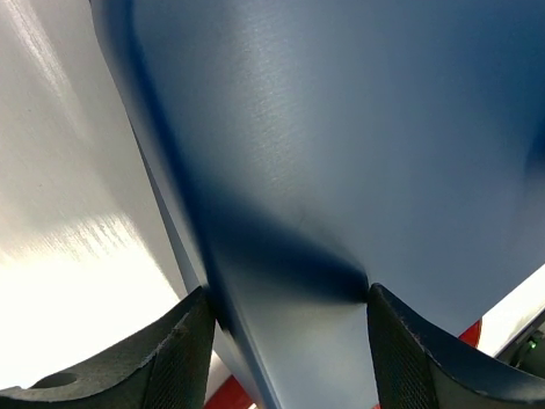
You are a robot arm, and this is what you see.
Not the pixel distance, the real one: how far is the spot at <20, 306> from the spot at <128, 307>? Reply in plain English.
In the real scene, the spot at <20, 306> and the spot at <128, 307> are separated by 0.038 meters, point to point.
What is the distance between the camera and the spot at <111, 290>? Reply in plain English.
The spot at <111, 290> sits 0.172 meters from the camera.
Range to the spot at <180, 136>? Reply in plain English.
The image puts the spot at <180, 136> at a depth of 0.092 meters.
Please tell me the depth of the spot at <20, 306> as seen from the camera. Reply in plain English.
In camera coordinates, the spot at <20, 306> has a depth of 0.154 meters.
